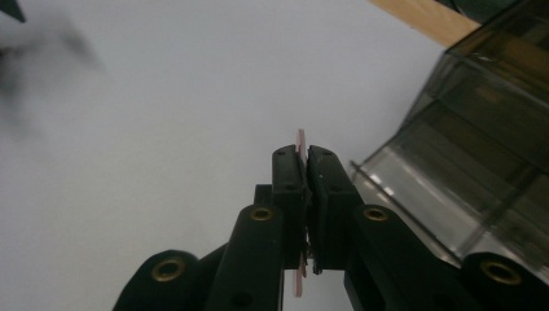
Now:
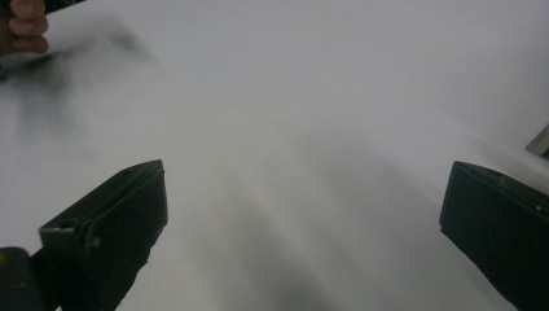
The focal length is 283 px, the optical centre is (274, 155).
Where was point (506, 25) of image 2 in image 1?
[388, 62]
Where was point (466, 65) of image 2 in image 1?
[350, 96]
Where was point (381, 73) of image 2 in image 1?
[287, 98]
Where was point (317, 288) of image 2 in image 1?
hidden
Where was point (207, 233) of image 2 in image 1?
[142, 224]
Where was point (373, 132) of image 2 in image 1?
[270, 150]
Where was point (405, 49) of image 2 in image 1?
[310, 77]
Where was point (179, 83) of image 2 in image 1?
[125, 94]
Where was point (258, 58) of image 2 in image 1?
[193, 75]
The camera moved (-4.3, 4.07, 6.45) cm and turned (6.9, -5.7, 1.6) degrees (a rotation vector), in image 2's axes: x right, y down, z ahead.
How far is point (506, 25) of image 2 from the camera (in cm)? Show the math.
Match in image 1: (388, 62)
Lens distortion: small
With the camera's turn undone = (388, 62) rotated by (-6.9, 5.7, -1.6) degrees = (416, 92)
Disparity in x = 416 − 506 = -90 px
Pixels from centre = 416 − 274 = 142 px
Depth = (focal length × move right − pixels from centre × move ahead) ÷ disparity = (283 × (-4.3) − 142 × 6.45) ÷ (-90) = (-1216.9 − 915.9) ÷ (-90) = -2132.8 ÷ (-90) = 23.7 cm
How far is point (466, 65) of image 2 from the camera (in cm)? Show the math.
Match in image 1: (350, 96)
Lens distortion: small
With the camera's turn undone = (350, 96) rotated by (-6.9, 5.7, -1.6) degrees = (378, 127)
Disparity in x = 378 − 466 = -88 px
Pixels from centre = 378 − 274 = 104 px
Depth = (focal length × move right − pixels from centre × move ahead) ÷ disparity = (283 × (-4.3) − 104 × 6.45) ÷ (-88) = (-1216.9 − 670.8) ÷ (-88) = -1887.7 ÷ (-88) = 21.5 cm
